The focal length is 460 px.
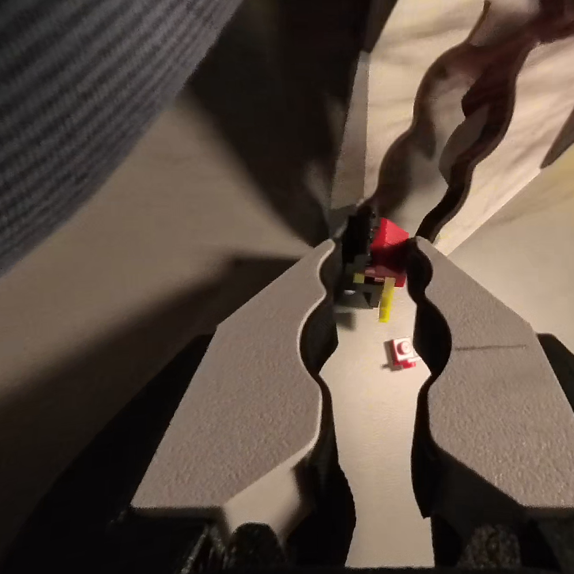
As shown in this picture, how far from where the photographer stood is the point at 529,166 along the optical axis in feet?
0.486

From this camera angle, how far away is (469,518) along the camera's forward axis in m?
0.066

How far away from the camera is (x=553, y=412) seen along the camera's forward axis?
2.75 inches

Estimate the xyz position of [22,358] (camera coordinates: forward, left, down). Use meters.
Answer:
(0.130, 0.062, 0.018)

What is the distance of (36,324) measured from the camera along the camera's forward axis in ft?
0.438

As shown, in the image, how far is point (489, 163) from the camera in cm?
14.8

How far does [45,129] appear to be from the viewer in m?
0.082

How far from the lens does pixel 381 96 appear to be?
0.466 ft

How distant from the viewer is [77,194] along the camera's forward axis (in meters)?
0.102

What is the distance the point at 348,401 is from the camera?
0.157 meters

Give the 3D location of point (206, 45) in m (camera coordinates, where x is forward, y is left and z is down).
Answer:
(0.111, 0.016, -0.055)

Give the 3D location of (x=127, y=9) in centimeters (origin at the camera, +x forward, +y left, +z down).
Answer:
(8.4, 2.4, -4.6)
